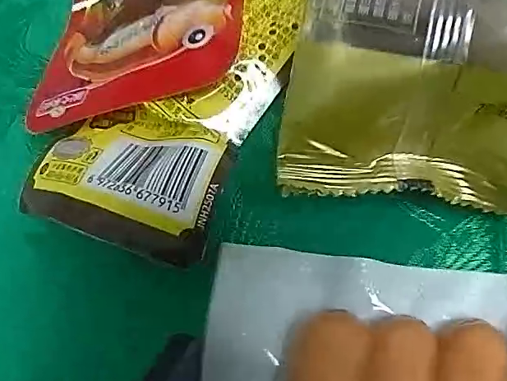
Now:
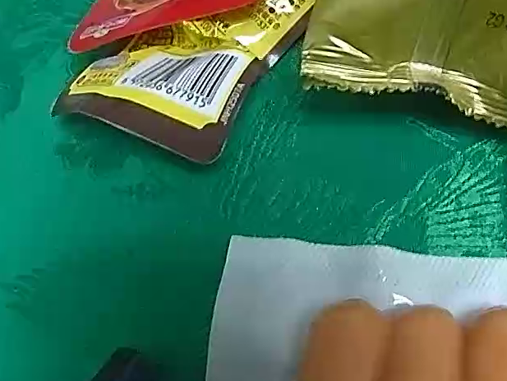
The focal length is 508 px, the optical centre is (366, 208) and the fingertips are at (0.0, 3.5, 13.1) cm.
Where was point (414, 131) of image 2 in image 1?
[398, 212]
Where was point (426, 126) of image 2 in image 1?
[411, 205]
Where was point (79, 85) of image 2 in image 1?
[43, 178]
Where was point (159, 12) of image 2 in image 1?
[117, 88]
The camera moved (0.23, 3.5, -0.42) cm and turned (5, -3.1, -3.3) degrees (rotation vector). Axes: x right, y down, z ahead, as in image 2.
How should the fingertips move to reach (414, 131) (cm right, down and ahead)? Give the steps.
Same point in image 1: (398, 212)
Lens distortion: small
With the camera's turn undone = (398, 212) rotated by (-5, 3.1, 3.3) degrees = (424, 259)
Disparity in y = 259 - 131 = 128 px
Pixels from centre = 259 - 208 = 51 px
Depth = (focal length · move down - pixels from centre · move ahead) / disparity = (508 · 3.5 - 51 · (-0.42)) / 128 = (1778 - (-21.42)) / 128 = 1799.42 / 128 = 14.1 cm
Right of the camera = (x - centre x) · depth / focal length = (414 - 366) · 14.1 / 508 = 1.3 cm
Down from the camera = (y - centre y) · depth / focal length = (131 - 208) · 14.1 / 508 = -2.1 cm
Offset = (right, down, depth) - fingertips = (1.3, -2.1, 14.1) - (0.0, 3.5, 13.1) = (1.3, -5.6, 1.0) cm
Between the fingers? no
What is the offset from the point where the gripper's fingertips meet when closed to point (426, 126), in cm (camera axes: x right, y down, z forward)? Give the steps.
Same point in image 1: (411, 205)
Lens distortion: small
With the camera's turn undone = (411, 205) rotated by (-5, 3.1, 3.3) degrees = (438, 253)
Disparity in y = 253 - 126 = 127 px
Pixels from centre = 253 - 208 = 45 px
Depth = (focal length · move down - pixels from centre · move ahead) / disparity = (508 · 3.5 - 45 · (-0.42)) / 127 = (1778 - (-18.9)) / 127 = 1796.9 / 127 = 14.1 cm
Right of the camera = (x - centre x) · depth / focal length = (426 - 366) · 14.1 / 508 = 1.7 cm
Down from the camera = (y - centre y) · depth / focal length = (126 - 208) · 14.1 / 508 = -2.3 cm
Offset = (right, down, depth) - fingertips = (1.7, -2.3, 14.1) - (0.0, 3.5, 13.1) = (1.7, -5.8, 1.0) cm
Between the fingers? no
